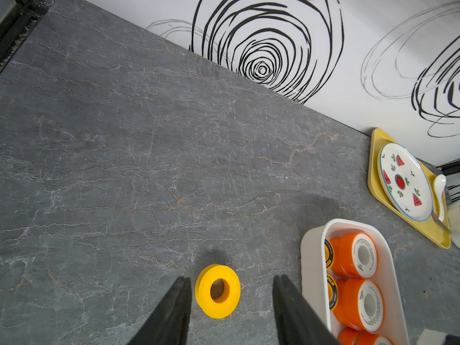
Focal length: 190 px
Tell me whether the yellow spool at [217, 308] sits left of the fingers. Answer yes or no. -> yes
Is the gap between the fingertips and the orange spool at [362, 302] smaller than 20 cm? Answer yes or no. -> no
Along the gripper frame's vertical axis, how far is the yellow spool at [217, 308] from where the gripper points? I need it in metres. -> down by 0.165 m
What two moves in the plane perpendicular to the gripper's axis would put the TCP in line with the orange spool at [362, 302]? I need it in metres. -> right by 0.208 m and down by 0.219 m
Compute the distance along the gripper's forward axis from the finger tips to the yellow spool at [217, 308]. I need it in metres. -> 0.085 m
